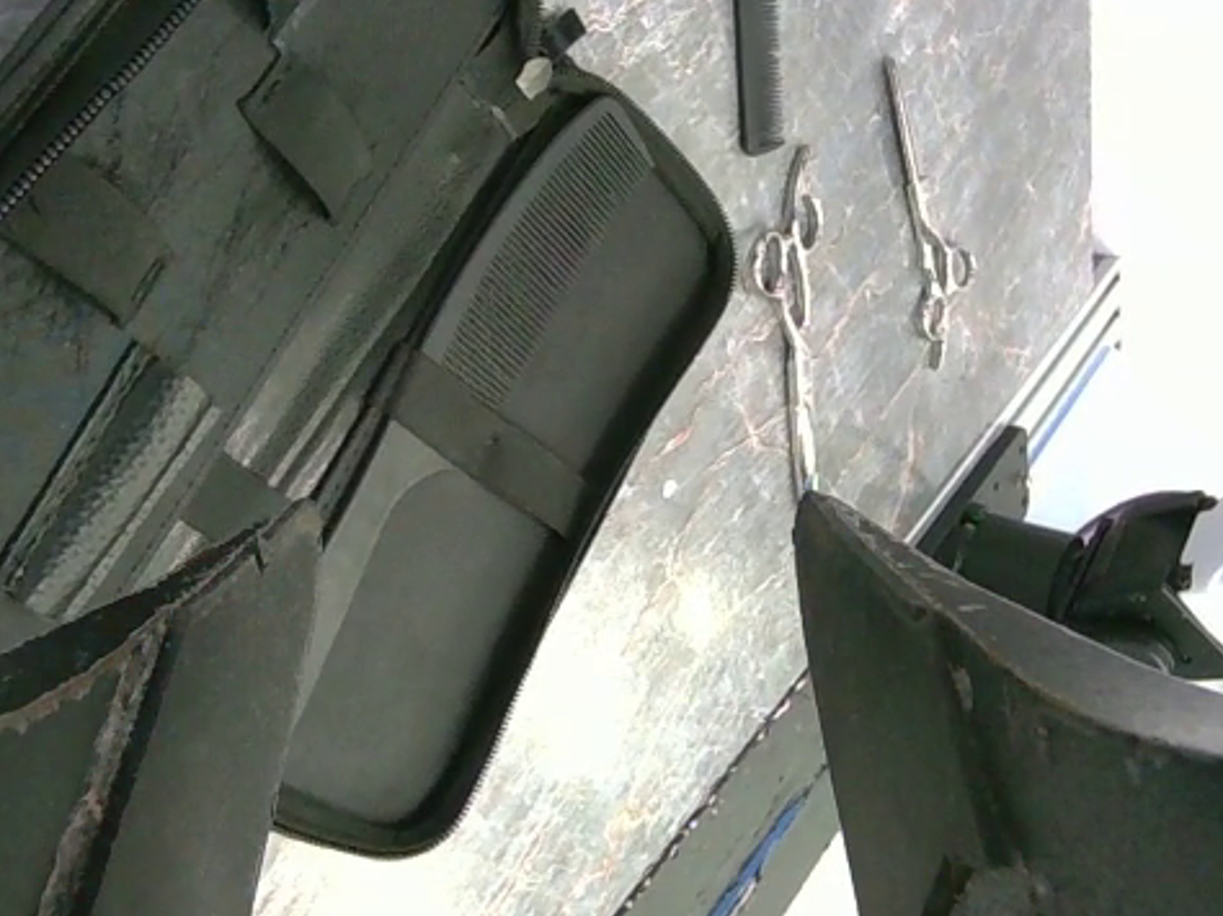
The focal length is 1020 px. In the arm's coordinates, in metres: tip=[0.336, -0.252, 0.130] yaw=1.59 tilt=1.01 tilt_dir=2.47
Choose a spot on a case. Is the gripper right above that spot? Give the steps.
Case: at (290, 225)
Where the gripper would land: (217, 418)
Gap right in the picture ≈ 0.019 m
Gap up in the picture ≈ 0.043 m
Picture right, in the arm's axes = (cos(yaw), sin(yaw)) = (cos(1.59), sin(1.59)) = (-0.019, 1.000)
Picture up, in the arm's axes = (-sin(yaw), cos(yaw)) = (-1.000, -0.019)
Move = gap right × picture right + gap up × picture up = 0.019 × (-0.019, 1.000) + 0.043 × (-1.000, -0.019) = (-0.043, 0.018) m
New position = tip + move = (0.336, -0.252) + (-0.043, 0.018) = (0.293, -0.234) m
Length of the move = √((-0.043)² + 0.018²) = 0.047 m
Lined up (within 0.02 m)? 0.047 ≥ 0.02, so no
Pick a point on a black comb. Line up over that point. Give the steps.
Black comb: at (762, 76)
Where the gripper would land: (217, 418)
Gap right in the picture ≈ 0.228 m
Gap up in the picture ≈ 0.096 m
Picture right, in the arm's axes = (cos(yaw), sin(yaw)) = (cos(1.59), sin(1.59)) = (-0.019, 1.000)
Picture up, in the arm's axes = (-sin(yaw), cos(yaw)) = (-1.000, -0.019)
Move = gap right × picture right + gap up × picture up = 0.228 × (-0.019, 1.000) + 0.096 × (-1.000, -0.019) = (-0.100, 0.226) m
New position = tip + move = (0.336, -0.252) + (-0.100, 0.226) = (0.236, -0.026) m
Length of the move = √((-0.100)² + 0.226²) = 0.247 m
Lined up to begin with (within 0.02 m)? 0.247 ≥ 0.02, so no
